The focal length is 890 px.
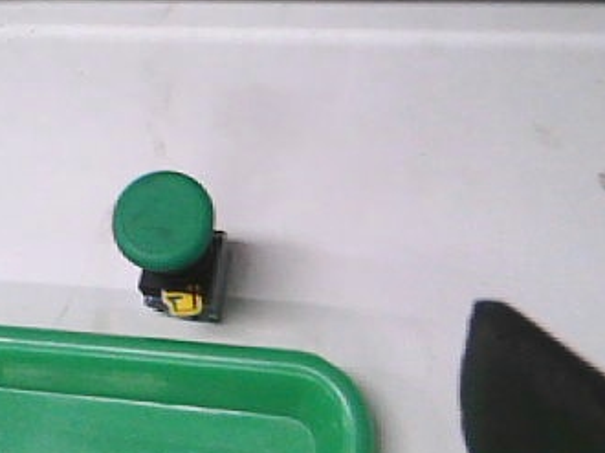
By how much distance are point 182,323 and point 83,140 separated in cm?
10.3

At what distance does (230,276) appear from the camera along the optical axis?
1.262 feet

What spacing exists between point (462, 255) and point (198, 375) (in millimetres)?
121

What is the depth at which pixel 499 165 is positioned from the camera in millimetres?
402

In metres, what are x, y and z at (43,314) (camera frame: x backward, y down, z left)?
(-0.381, 0.038, 0.111)

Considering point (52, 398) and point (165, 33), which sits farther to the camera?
point (165, 33)

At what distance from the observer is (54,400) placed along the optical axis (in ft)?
1.210

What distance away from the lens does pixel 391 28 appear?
431 mm

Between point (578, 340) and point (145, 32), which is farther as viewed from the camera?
point (145, 32)

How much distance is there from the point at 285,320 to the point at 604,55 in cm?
18.9

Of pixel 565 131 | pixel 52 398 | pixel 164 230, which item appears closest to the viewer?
pixel 164 230

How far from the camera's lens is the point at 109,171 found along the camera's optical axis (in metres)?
0.407

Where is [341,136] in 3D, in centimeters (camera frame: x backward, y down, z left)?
(-41.0, -4.1, -1.8)

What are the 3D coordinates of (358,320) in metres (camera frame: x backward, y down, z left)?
(-0.376, 0.038, -0.022)

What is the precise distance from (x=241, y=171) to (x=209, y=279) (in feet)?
0.235

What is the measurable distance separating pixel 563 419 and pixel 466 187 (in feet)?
1.016

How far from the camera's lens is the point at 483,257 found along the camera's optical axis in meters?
0.386

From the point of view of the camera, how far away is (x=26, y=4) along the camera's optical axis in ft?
1.463

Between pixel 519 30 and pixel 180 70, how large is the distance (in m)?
0.160

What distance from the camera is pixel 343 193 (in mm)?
399

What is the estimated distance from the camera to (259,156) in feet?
1.337

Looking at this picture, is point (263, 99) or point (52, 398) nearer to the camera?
point (52, 398)

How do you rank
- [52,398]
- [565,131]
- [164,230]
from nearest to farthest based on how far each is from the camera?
[164,230] < [52,398] < [565,131]
